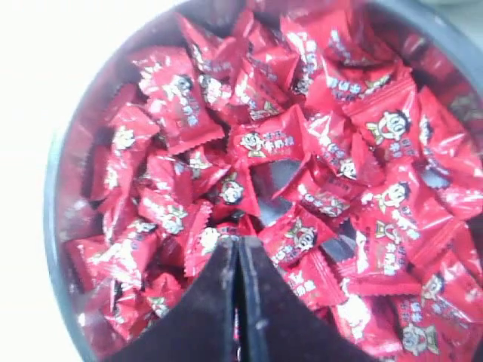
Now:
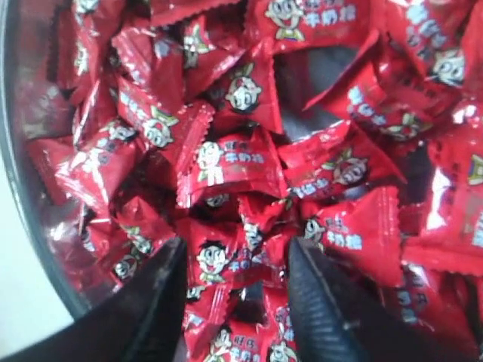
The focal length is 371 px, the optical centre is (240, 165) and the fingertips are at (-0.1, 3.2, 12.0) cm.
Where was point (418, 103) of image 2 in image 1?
[339, 193]
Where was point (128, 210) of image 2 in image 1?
[157, 284]
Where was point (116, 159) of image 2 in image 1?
[143, 246]
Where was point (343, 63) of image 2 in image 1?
[291, 170]
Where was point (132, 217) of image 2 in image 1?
[159, 289]
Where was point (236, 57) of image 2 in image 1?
[225, 169]
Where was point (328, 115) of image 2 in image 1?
[287, 203]
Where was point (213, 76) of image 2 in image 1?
[210, 182]
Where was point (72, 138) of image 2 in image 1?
[102, 236]
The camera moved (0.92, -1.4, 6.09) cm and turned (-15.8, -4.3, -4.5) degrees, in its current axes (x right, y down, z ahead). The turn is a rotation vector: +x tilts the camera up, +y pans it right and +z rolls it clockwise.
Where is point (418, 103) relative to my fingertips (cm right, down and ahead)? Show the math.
Match in image 1: (339, 193)
Lens distortion: small
Corrected for the turn = (339, 193) rotated by (15.8, 4.3, 4.5) degrees = (373, 98)
Parallax in x = 373 − 418 = -45 px
Pixels from centre = 373 − 240 = 133 px
Depth = (focal length × move right − pixels from centre × move ahead) ÷ parallax = (371 × 0.92 − 133 × 6.09) ÷ (-45) = (341.32 − 809.97) ÷ (-45) = -468.65 ÷ (-45) = 10.4 cm
Right of the camera = (x − centre x) × depth ÷ focal length = (418 − 240) × 10.4 ÷ 371 = 5.0 cm
Down from the camera = (y − centre y) × depth ÷ focal length = (103 − 165) × 10.4 ÷ 371 = -1.7 cm
Offset = (right, down, depth) − fingertips = (5.0, -1.7, 10.4) − (-0.1, 3.2, 12.0) = (5.1, -4.9, -1.6) cm
Between the fingers? no
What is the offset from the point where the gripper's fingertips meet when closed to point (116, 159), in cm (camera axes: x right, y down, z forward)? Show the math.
Match in image 1: (143, 246)
Lens distortion: small
Corrected for the turn = (143, 246) rotated by (15.8, 4.3, 4.5) degrees = (172, 136)
Parallax in x = 172 − 116 = 56 px
Pixels from centre = 172 − 240 = -68 px
Depth = (focal length × move right − pixels from centre × move ahead) ÷ parallax = (371 × 0.92 − (-68) × 6.09) ÷ 56 = (341.32 − (-414.12)) ÷ 56 = 755.44 ÷ 56 = 13.5 cm
Right of the camera = (x − centre x) × depth ÷ focal length = (116 − 240) × 13.5 ÷ 371 = -4.5 cm
Down from the camera = (y − centre y) × depth ÷ focal length = (159 − 165) × 13.5 ÷ 371 = -0.2 cm
Offset = (right, down, depth) − fingertips = (-4.5, -0.2, 13.5) − (-0.1, 3.2, 12.0) = (-4.4, -3.4, 1.5) cm
Between the fingers? no
